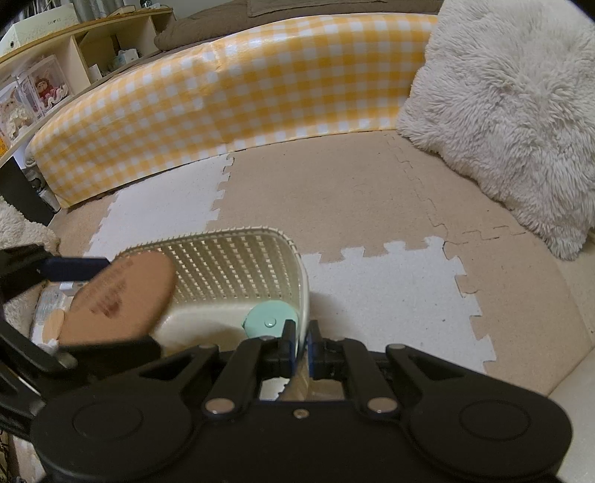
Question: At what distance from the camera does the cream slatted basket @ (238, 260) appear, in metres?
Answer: 0.211 metres

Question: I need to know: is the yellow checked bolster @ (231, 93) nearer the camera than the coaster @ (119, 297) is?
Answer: no

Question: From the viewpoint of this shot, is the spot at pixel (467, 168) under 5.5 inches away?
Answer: no

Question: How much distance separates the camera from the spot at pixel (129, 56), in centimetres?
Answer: 89.9 centimetres

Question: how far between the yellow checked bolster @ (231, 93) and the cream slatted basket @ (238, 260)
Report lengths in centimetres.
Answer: 33.4 centimetres

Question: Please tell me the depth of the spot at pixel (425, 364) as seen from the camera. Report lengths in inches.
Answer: 3.0 inches

